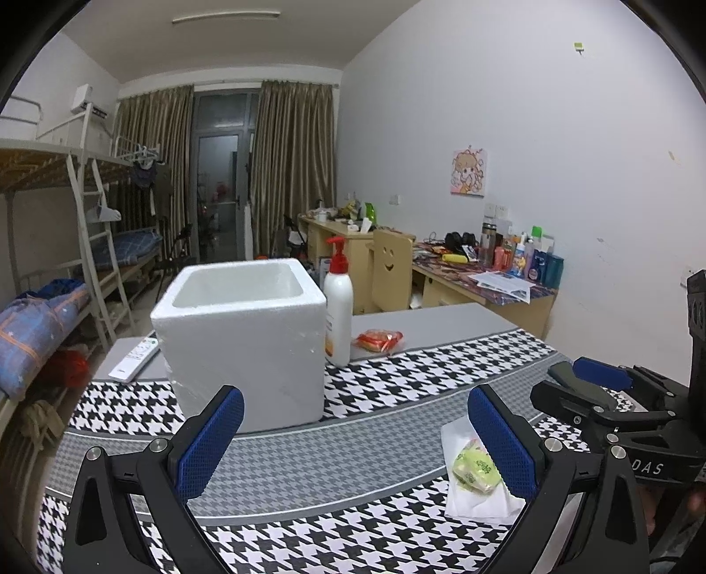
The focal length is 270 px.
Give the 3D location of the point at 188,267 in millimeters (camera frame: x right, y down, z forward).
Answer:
(-241, -57, 337)

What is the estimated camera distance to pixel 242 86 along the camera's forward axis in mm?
2575

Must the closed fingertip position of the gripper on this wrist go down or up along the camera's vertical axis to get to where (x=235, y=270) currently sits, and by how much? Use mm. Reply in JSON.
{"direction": "up", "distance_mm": 88}

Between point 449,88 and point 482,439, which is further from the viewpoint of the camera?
point 449,88

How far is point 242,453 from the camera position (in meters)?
0.253

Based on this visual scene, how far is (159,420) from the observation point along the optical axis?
266 mm

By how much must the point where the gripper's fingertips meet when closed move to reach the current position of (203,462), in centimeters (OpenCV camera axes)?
(-4.9, 1.5, -6.3)

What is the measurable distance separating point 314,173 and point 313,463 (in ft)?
12.613

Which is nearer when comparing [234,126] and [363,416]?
[363,416]

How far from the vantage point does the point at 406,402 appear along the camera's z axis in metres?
0.356

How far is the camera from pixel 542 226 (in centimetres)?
104.3

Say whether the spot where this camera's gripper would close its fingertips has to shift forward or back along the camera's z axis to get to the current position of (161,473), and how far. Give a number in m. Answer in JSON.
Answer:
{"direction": "back", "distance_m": 0.081}

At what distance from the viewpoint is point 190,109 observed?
2.422 metres

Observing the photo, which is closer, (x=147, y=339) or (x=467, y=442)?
(x=467, y=442)

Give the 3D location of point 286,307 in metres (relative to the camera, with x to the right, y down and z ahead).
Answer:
(-0.062, 0.000, 0.240)

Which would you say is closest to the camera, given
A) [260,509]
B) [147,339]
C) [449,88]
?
[260,509]

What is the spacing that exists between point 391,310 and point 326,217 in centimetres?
180.0

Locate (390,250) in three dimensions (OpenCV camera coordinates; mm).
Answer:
(169, -271, 1275)

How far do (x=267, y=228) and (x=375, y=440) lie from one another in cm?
361.8

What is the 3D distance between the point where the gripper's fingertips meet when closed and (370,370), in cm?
30.0

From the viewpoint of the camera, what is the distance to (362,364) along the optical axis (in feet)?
1.438

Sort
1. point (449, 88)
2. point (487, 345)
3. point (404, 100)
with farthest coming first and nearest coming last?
point (404, 100), point (449, 88), point (487, 345)

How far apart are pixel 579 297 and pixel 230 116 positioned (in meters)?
4.264

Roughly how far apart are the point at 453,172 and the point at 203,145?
3.348m

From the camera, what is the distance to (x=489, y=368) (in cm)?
43.5

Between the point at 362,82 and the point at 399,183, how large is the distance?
1711 mm

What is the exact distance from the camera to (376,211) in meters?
2.619
